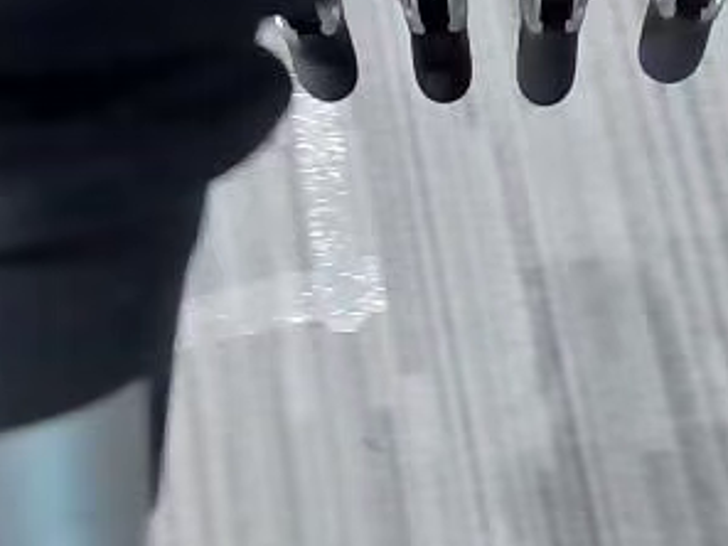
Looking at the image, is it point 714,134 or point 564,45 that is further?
point 714,134

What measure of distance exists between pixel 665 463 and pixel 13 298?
58.6 cm

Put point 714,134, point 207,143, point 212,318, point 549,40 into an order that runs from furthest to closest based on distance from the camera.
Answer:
1. point 212,318
2. point 714,134
3. point 549,40
4. point 207,143

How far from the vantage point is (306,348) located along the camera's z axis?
0.768 metres

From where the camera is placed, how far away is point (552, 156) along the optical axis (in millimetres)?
616

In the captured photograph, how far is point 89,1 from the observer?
6.8 cm

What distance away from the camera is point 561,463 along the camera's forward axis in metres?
0.626

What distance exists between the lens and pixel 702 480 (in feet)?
1.877

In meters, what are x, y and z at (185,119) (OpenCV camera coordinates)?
(-0.018, -0.016, 0.080)

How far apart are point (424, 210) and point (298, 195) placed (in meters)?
0.144

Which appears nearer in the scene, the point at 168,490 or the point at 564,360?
the point at 564,360

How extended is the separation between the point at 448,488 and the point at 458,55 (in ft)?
1.754

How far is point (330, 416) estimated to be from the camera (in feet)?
2.469

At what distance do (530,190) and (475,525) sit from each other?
0.942 feet

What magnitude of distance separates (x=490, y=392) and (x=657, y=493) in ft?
0.498

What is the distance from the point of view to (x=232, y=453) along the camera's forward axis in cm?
83.6

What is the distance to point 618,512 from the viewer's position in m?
0.605

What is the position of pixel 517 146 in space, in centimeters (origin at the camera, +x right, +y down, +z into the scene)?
(12.9, -10.6, 63.1)

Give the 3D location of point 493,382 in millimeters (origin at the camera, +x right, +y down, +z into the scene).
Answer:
(110, 93, 654)

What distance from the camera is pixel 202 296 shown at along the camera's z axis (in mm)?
859

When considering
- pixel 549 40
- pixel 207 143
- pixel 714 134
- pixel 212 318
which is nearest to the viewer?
pixel 207 143

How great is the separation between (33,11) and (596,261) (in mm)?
577

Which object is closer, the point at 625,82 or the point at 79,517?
the point at 79,517
